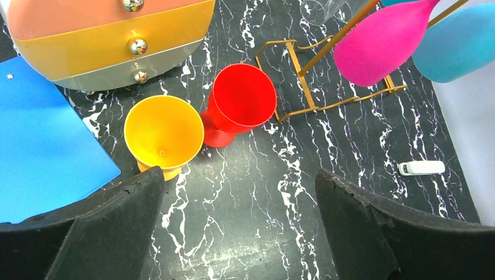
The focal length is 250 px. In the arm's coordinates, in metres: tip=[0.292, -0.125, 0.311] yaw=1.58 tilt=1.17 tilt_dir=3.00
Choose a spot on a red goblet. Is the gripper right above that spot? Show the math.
Red goblet: pixel (242, 99)
Going straight down, the gripper lands at: (182, 198)
Error right in the image ≈ 0.066 m
Error up in the image ≈ 0.139 m
Image right, in the arm's axes = (cos(yaw), sin(yaw)) = (cos(1.58), sin(1.58)) = (-0.009, 1.000)
Image up, in the arm's axes = (-sin(yaw), cos(yaw)) = (-1.000, -0.009)
Move = error right × image right + error up × image up = 0.066 × (-0.009, 1.000) + 0.139 × (-1.000, -0.009) = (-0.140, 0.065) m
Target = tip + move = (0.292, -0.125) + (-0.140, 0.065) = (0.152, -0.060) m
Length of the move = √((-0.140)² + 0.065²) = 0.154 m
Lined up (within 0.02 m)? 0.154 ≥ 0.02, so no
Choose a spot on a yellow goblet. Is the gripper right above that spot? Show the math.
Yellow goblet: pixel (163, 133)
Going straight down, the gripper lands at: (182, 198)
Error right in the image ≈ -0.040 m
Error up in the image ≈ 0.083 m
Image right, in the arm's axes = (cos(yaw), sin(yaw)) = (cos(1.58), sin(1.58)) = (-0.009, 1.000)
Image up, in the arm's axes = (-sin(yaw), cos(yaw)) = (-1.000, -0.009)
Move = error right × image right + error up × image up = -0.040 × (-0.009, 1.000) + 0.083 × (-1.000, -0.009) = (-0.083, -0.041) m
Target = tip + move = (0.292, -0.125) + (-0.083, -0.041) = (0.209, -0.166) m
Length of the move = √((-0.083)² + (-0.041)²) = 0.093 m
Lined up (within 0.02 m)? 0.093 ≥ 0.02, so no
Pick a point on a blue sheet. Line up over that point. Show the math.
Blue sheet: pixel (41, 134)
Going straight down, the gripper lands at: (182, 198)
Error right in the image ≈ -0.212 m
Error up in the image ≈ 0.087 m
Image right, in the arm's axes = (cos(yaw), sin(yaw)) = (cos(1.58), sin(1.58)) = (-0.009, 1.000)
Image up, in the arm's axes = (-sin(yaw), cos(yaw)) = (-1.000, -0.009)
Move = error right × image right + error up × image up = -0.212 × (-0.009, 1.000) + 0.087 × (-1.000, -0.009) = (-0.085, -0.213) m
Target = tip + move = (0.292, -0.125) + (-0.085, -0.213) = (0.207, -0.338) m
Length of the move = √((-0.085)² + (-0.213)²) = 0.229 m
Lined up before the move (within 0.02 m)? 0.229 ≥ 0.02, so no
